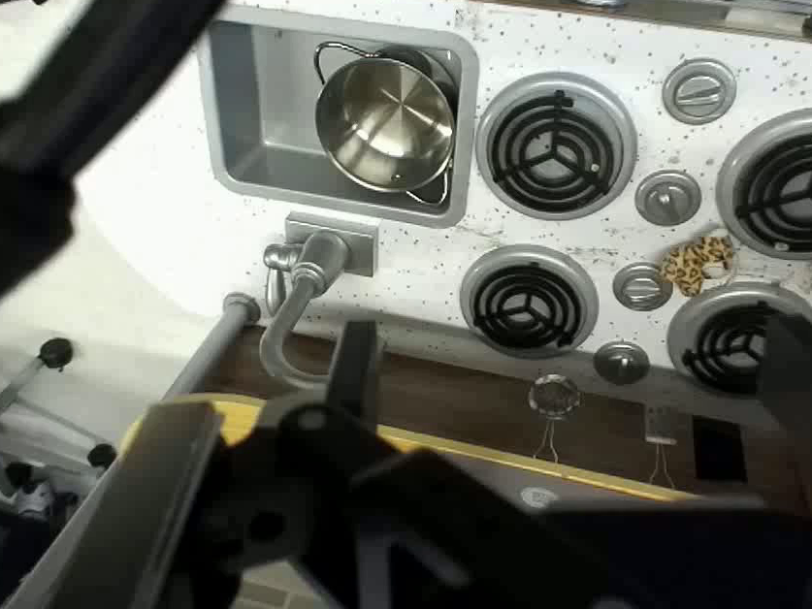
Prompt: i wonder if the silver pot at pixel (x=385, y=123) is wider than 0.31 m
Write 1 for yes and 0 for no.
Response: 0

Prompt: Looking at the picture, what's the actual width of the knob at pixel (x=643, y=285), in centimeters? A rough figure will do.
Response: about 5 cm

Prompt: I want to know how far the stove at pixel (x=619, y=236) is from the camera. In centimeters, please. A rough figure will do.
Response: about 64 cm

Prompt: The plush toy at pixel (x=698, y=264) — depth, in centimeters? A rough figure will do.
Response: about 61 cm

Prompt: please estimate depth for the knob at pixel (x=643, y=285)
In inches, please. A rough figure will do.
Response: about 26 in

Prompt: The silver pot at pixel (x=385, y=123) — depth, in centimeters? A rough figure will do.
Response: about 64 cm

